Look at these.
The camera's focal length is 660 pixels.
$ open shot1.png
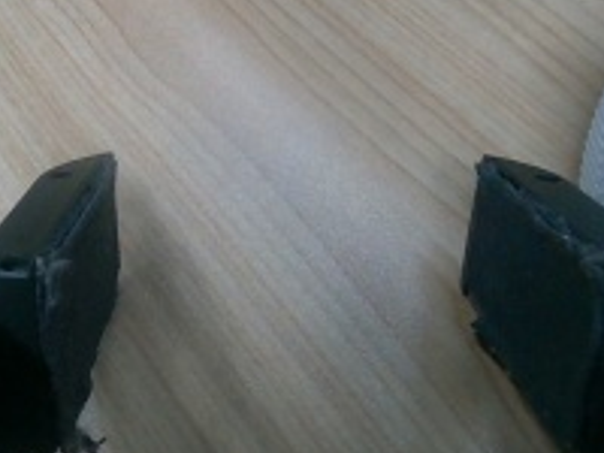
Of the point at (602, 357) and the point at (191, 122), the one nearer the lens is the point at (602, 357).
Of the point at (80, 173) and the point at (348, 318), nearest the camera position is the point at (80, 173).
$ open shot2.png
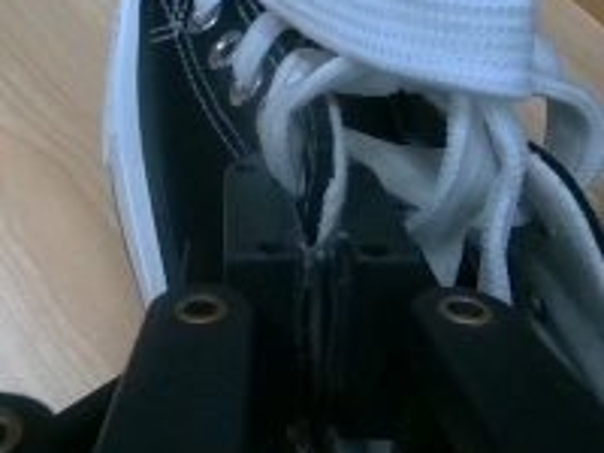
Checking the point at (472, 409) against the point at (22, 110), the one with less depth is the point at (472, 409).
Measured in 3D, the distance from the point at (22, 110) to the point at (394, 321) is 0.145m.
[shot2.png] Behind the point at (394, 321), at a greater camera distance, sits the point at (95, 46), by 0.112m.
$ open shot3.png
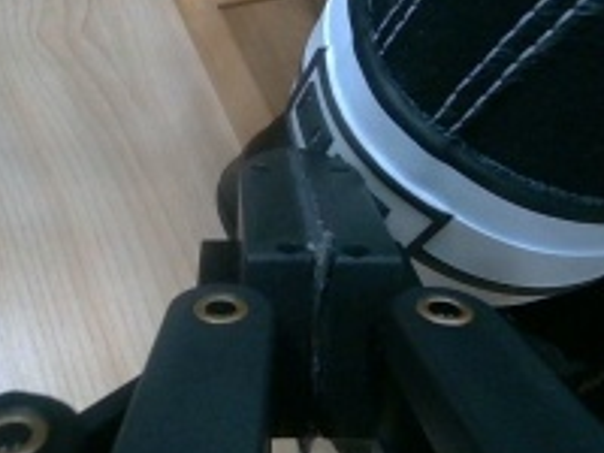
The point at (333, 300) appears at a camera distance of 0.085m.
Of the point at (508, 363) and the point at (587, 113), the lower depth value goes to the point at (508, 363).
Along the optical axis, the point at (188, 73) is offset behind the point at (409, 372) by 0.291m.
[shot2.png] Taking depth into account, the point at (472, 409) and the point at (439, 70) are 0.045m apart.
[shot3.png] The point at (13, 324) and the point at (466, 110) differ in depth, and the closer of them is the point at (466, 110).
